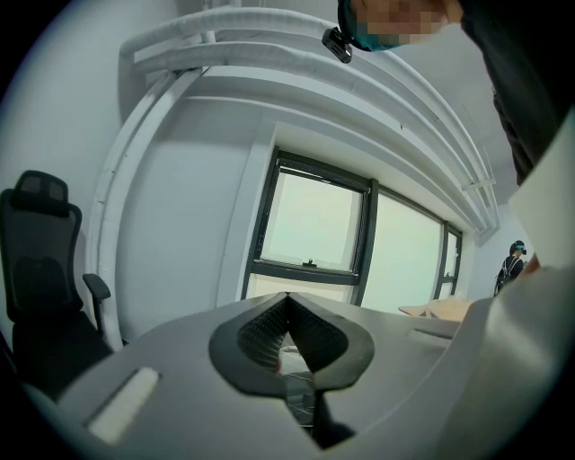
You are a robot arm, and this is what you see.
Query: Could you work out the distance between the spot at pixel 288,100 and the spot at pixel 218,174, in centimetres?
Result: 70.6 centimetres.
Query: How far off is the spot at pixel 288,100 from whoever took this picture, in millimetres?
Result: 728 millimetres.
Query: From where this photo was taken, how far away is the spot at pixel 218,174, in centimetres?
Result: 64.7 centimetres.
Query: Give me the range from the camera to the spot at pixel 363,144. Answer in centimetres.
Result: 80.4 centimetres.
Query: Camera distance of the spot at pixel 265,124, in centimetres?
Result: 69.7 centimetres.
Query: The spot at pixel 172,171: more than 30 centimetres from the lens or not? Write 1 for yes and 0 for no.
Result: 1
